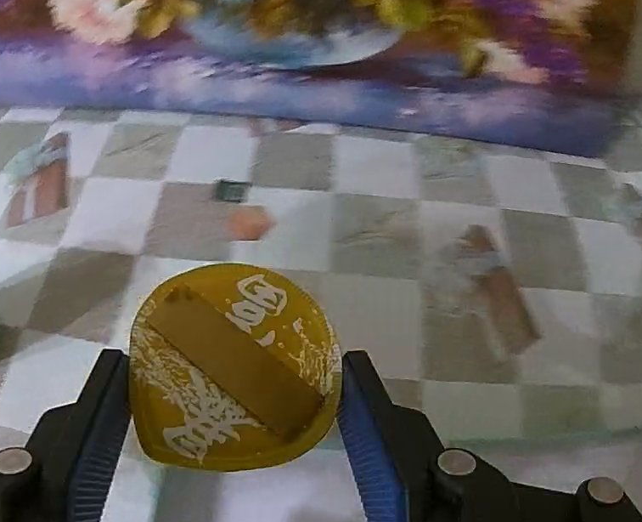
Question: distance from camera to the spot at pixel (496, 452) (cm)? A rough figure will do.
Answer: About 26cm

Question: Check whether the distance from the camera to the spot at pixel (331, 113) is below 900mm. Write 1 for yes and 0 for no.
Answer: 1

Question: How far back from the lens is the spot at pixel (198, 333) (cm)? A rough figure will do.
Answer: About 11cm

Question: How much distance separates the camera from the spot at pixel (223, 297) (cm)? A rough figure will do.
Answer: About 12cm

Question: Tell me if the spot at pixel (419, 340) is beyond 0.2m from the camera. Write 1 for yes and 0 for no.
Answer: 1

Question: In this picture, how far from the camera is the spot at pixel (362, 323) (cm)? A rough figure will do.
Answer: About 31cm

